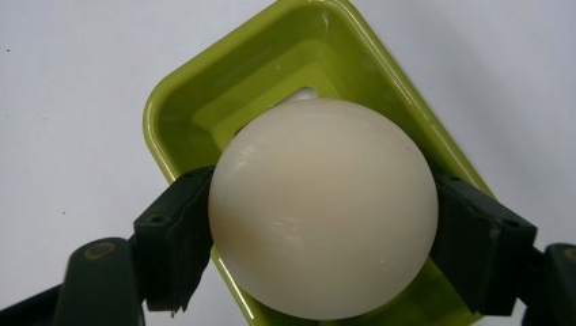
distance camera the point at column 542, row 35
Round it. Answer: roughly 0.13 meters
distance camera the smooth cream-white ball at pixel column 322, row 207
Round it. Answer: roughly 0.07 meters
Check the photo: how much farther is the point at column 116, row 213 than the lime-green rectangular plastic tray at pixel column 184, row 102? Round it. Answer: roughly 0.03 meters
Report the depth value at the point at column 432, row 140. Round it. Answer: roughly 0.10 meters
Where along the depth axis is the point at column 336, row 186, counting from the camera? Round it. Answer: roughly 0.07 meters
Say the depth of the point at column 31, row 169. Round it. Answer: roughly 0.16 meters
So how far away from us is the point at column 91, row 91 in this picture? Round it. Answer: roughly 0.15 meters
